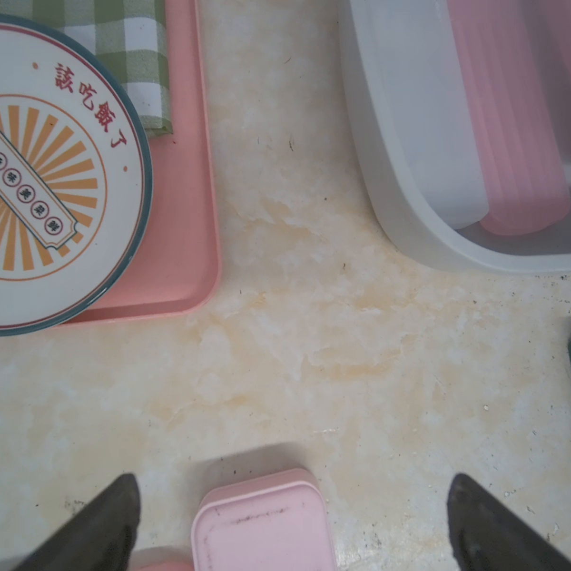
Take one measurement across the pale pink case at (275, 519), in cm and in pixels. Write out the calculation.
Real span ≈ 8.7 cm
Opposite edges: (193, 519), (327, 519)
Span in the image = 327 − 193 = 134 px
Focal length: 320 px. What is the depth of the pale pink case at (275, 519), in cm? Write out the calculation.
Depth = focal length × real span ÷ span in the image = 320 × 8.7 ÷ 134 = 20.8 cm
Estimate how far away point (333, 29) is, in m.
0.290
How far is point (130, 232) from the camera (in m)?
0.227
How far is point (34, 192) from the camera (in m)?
0.232
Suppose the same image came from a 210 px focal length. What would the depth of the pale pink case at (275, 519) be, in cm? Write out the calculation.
Depth = focal length × real span ÷ span in the image = 210 × 8.7 ÷ 134 = 13.6 cm
